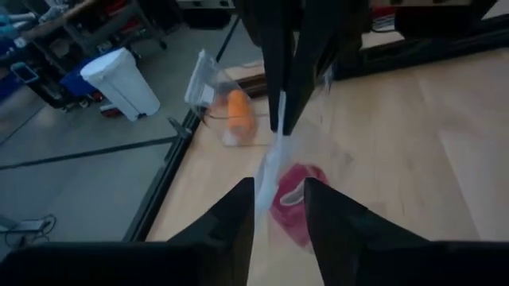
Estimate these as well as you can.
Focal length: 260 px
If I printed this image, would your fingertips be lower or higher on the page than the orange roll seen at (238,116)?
lower

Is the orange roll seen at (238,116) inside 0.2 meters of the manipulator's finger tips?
no

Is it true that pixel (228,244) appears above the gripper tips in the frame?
no

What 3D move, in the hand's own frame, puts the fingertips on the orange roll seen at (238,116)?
0.045 meters to the left / 0.061 meters down / 0.388 meters forward

